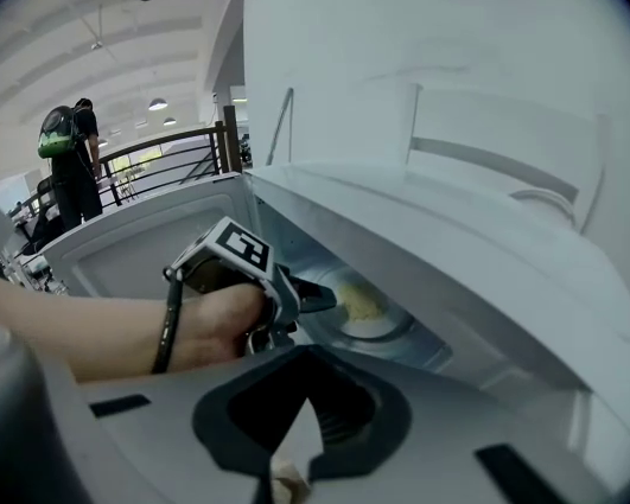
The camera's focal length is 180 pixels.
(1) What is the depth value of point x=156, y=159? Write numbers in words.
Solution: Sixty-five inches
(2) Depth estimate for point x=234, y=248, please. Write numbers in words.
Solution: Six inches
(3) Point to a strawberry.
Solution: No strawberry in this image
